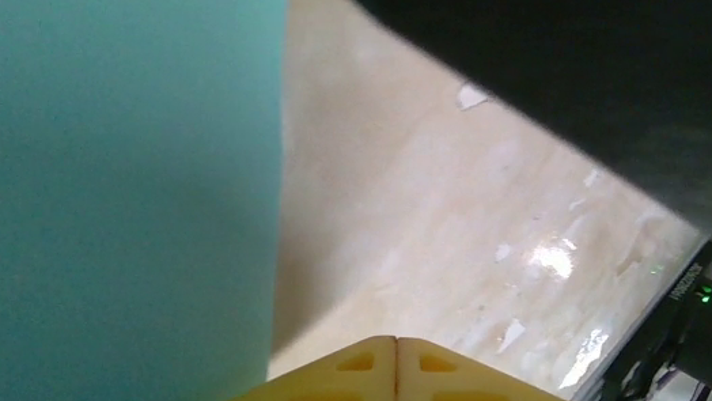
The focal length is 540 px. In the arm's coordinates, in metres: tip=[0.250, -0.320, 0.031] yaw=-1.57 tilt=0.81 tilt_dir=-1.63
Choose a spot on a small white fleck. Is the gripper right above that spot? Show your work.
Small white fleck: at (465, 97)
Spot straight below the gripper: (334, 317)
Offset right in the image: about 0.035 m
Offset up in the image: about 0.036 m
Image right, in the arm's axes = (cos(yaw), sin(yaw)) = (cos(-1.57), sin(-1.57)) = (0.001, -1.000)
Image up, in the arm's axes = (-sin(yaw), cos(yaw)) = (1.000, 0.001)
Move = offset right * image right + offset up * image up = 0.035 * (0.001, -1.000) + 0.036 * (1.000, 0.001) = (0.036, -0.035) m
New position = tip + move = (0.250, -0.320) + (0.036, -0.035) = (0.286, -0.355) m
Length of the move = sqrt(0.036^2 + (-0.035)^2) = 0.050 m
Lined up (within 0.02 m)? 0.050 >= 0.02, so no
